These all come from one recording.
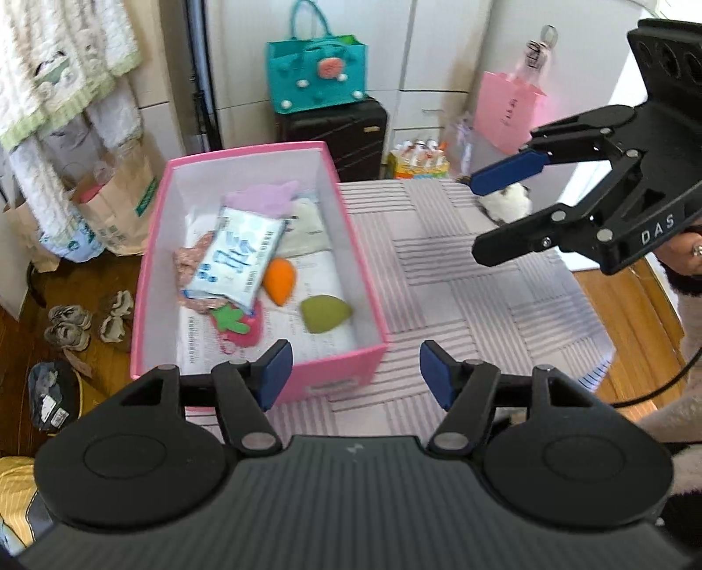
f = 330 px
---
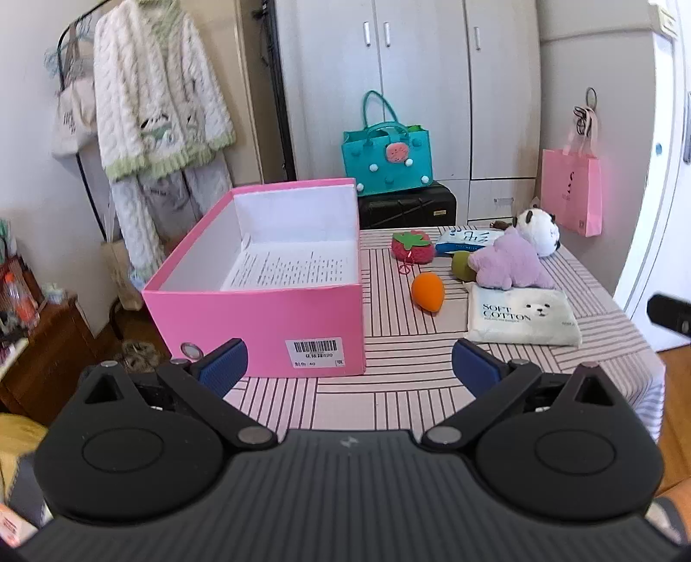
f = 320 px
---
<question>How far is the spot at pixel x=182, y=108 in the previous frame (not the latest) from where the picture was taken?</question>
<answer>Roughly 39.8 inches from the viewpoint.</answer>
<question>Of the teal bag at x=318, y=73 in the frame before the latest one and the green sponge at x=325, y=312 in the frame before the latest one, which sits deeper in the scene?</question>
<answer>The teal bag sits farther back.</answer>
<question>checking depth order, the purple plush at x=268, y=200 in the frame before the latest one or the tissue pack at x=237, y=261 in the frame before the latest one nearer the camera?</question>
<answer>I'd say the tissue pack.</answer>
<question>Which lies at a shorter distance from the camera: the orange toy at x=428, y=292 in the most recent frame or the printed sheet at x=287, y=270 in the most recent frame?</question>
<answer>That's the orange toy.</answer>
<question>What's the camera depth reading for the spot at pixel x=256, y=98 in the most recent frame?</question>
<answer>Maybe 44.7 inches.</answer>
